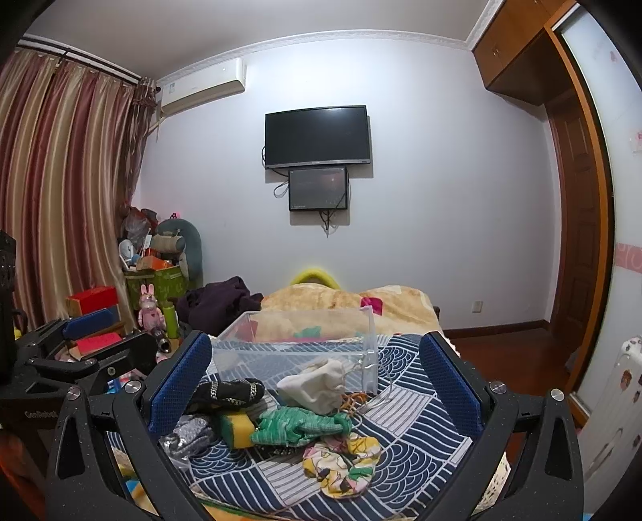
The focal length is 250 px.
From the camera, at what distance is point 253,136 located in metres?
1.658

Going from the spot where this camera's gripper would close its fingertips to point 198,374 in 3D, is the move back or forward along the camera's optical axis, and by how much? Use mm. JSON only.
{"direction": "back", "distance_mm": 38}

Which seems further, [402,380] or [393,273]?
[393,273]

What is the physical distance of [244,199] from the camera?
175.6 cm

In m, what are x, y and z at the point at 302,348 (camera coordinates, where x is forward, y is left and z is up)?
(0.464, 0.023, -0.160)

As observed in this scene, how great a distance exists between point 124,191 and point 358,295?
2.137 meters

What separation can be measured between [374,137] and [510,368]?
1.856 meters

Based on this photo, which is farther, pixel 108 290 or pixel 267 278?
pixel 267 278

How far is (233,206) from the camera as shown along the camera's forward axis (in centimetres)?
177.9

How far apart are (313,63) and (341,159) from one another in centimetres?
91.7

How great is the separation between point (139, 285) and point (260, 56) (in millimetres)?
2105

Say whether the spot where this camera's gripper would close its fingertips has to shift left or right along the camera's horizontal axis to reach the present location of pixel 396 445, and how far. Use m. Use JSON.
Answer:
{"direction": "right", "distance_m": 0.091}

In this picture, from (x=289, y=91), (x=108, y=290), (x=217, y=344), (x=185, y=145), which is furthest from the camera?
(x=185, y=145)

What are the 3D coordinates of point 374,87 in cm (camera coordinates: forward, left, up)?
(145.1, -44.9, 132.3)

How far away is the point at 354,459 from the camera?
19.3cm

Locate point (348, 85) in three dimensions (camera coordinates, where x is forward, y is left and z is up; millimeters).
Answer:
(1476, -260, 1352)

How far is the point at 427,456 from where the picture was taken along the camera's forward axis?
186mm

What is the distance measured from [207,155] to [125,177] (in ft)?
2.688

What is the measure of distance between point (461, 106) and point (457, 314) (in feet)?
5.345

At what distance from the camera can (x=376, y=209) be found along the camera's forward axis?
1625 mm

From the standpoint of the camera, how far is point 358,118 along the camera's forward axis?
1.464 meters

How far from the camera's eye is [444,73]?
4.329 feet

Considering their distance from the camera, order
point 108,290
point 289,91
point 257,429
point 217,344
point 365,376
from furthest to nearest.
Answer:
point 289,91 > point 108,290 > point 217,344 > point 365,376 > point 257,429

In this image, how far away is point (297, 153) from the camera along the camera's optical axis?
1.573 metres

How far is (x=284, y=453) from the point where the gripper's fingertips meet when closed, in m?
0.194

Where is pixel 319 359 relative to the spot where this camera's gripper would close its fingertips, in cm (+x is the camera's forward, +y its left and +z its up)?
(18.2, -0.6, -8.6)

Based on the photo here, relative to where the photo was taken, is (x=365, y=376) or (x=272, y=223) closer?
(x=365, y=376)
